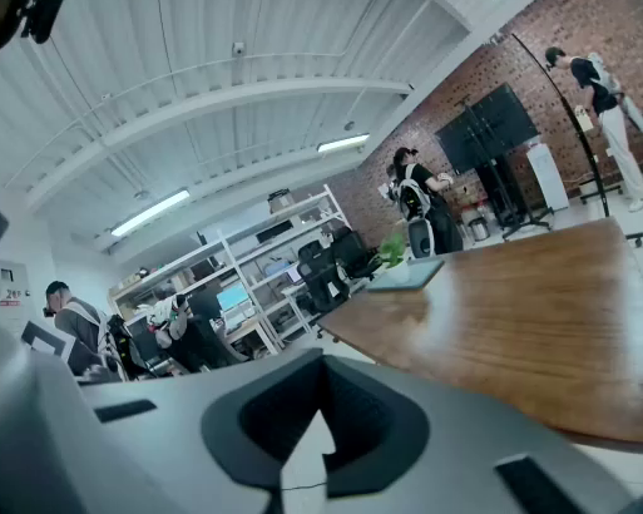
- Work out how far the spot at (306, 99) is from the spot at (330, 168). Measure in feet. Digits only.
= 6.4
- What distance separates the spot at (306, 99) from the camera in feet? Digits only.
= 7.0
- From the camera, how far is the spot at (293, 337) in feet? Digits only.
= 9.1
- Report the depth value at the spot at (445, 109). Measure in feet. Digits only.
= 7.6
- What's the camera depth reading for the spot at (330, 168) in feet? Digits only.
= 13.2
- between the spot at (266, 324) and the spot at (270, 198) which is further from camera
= spot at (270, 198)
